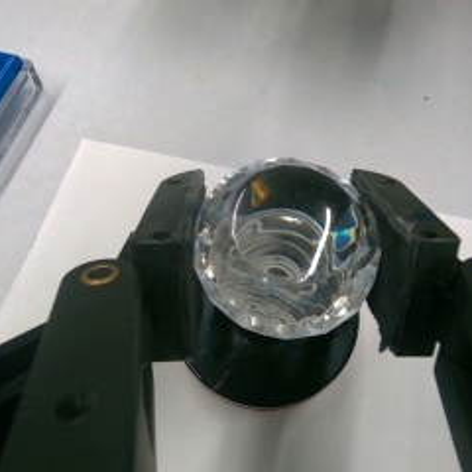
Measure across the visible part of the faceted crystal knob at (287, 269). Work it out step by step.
Actual size ≈ 3.9 cm
Endpoints: (287, 160), (287, 337)
Size in the image = 337 - 160 = 177 px
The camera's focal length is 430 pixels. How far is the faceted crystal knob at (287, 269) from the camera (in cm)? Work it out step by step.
Distance = focal length * actual size / size in the image = 430 * 3.9 / 177 = 9.5 cm
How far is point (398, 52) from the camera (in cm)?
18.7
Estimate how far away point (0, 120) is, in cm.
14.9
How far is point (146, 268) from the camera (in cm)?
8.0
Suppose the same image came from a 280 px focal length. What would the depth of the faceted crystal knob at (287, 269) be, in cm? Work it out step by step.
Distance = focal length * actual size / size in the image = 280 * 3.9 / 177 = 6.2 cm
